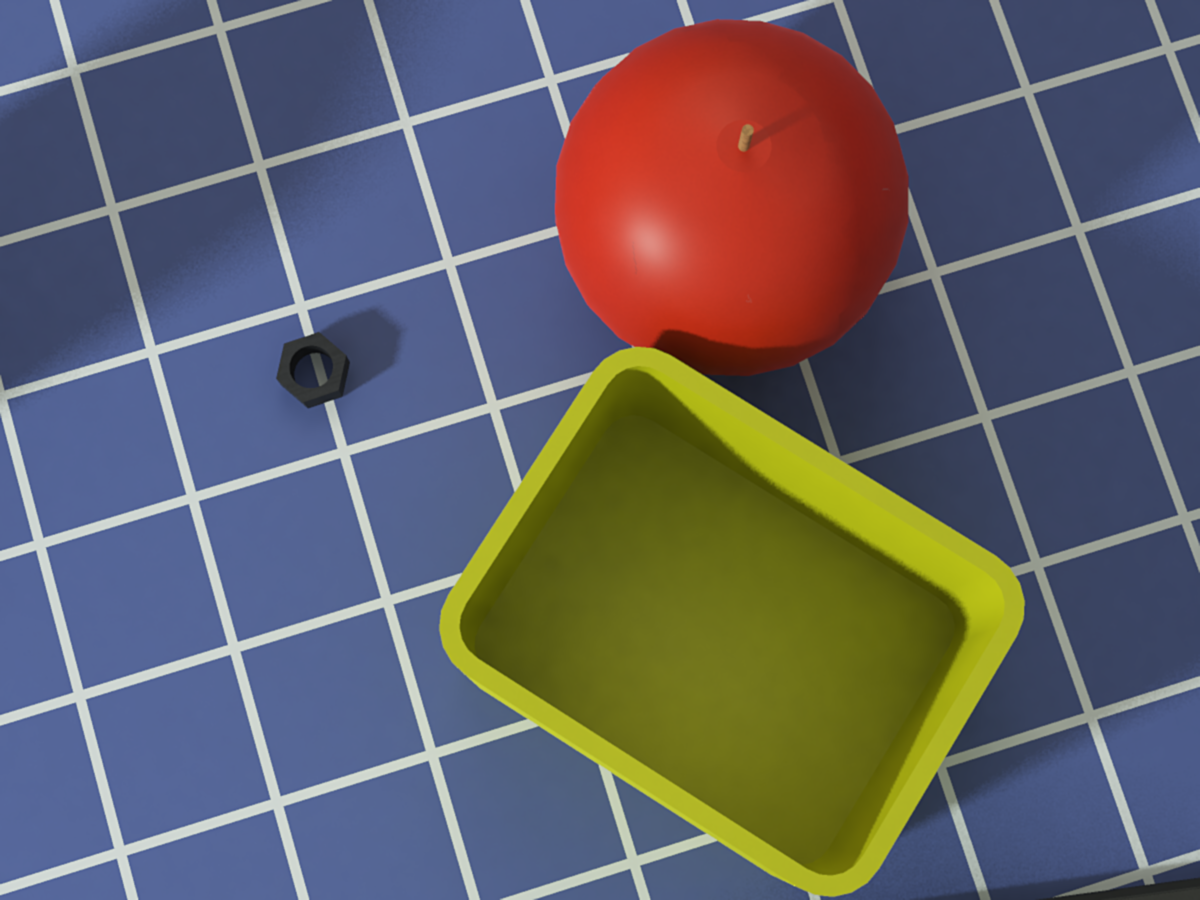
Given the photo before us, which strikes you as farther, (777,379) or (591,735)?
(777,379)

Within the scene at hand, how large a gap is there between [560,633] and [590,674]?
1.3cm

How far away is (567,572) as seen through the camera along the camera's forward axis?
1.552 feet

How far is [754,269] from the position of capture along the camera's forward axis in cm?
41.7

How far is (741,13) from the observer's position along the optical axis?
0.50 meters

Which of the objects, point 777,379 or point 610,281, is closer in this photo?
point 610,281

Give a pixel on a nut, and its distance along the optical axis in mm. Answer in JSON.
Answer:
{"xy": [302, 350], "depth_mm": 480}

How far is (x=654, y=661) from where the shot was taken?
1.540ft

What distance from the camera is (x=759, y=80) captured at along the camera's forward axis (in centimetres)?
42.0

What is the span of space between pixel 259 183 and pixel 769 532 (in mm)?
160

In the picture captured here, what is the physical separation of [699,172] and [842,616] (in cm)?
12.3

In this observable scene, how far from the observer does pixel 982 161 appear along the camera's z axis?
0.50 metres

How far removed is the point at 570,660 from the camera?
1.540ft

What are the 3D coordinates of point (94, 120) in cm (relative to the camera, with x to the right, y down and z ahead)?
(-13.2, -8.6, 49.6)

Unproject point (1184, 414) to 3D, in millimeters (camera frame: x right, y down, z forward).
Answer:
(149, -9, 484)

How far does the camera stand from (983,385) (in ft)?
1.59

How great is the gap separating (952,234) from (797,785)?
147 mm

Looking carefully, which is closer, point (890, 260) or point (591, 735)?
point (591, 735)
